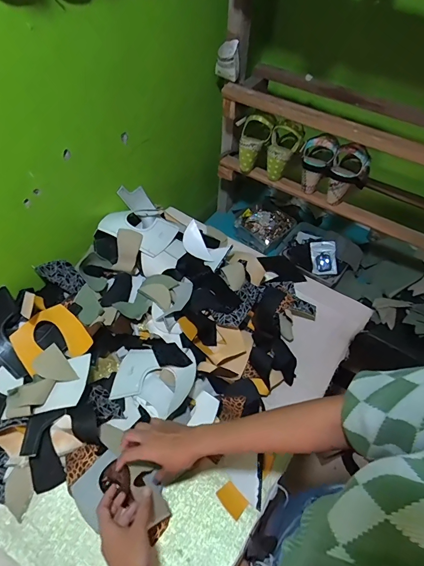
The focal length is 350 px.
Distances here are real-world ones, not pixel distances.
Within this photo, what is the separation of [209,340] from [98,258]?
321mm

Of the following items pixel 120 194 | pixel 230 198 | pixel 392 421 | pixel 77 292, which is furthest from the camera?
pixel 230 198

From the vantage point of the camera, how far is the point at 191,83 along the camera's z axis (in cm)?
88.3

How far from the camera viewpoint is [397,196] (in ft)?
3.11

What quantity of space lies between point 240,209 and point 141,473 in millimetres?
926

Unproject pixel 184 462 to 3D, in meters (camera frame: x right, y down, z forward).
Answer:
(-0.040, 0.263, 0.513)

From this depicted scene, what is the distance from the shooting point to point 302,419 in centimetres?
44.8

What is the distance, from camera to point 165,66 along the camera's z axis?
32.33 inches

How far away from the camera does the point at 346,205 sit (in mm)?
864

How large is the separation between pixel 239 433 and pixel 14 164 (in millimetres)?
548

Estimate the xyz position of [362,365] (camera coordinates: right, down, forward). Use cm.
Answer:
(40.1, 22.0, 93.4)

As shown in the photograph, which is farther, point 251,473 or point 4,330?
point 4,330

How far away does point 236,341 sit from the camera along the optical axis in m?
0.73

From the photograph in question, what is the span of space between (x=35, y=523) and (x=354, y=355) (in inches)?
31.18

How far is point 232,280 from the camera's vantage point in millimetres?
783

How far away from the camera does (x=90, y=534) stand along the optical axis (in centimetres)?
55.4

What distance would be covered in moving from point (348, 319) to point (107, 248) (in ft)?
1.93

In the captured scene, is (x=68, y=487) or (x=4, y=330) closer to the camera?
(x=68, y=487)

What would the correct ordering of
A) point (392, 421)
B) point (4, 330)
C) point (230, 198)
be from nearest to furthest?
point (392, 421), point (4, 330), point (230, 198)

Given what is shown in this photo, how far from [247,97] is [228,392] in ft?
2.21

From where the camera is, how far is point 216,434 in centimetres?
50.8

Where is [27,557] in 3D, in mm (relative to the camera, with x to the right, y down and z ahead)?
(-281, 417, 532)
